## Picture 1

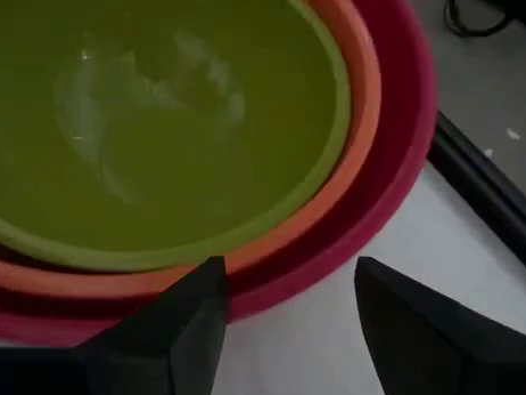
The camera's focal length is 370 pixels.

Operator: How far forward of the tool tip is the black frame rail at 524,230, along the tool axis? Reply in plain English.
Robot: 130 mm ahead.
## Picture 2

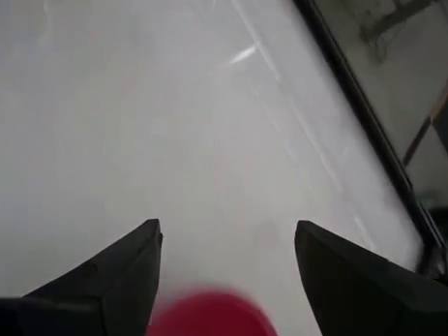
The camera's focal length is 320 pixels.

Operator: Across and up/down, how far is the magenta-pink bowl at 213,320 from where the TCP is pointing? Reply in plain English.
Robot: The offset is 1 mm to the left and 126 mm down.
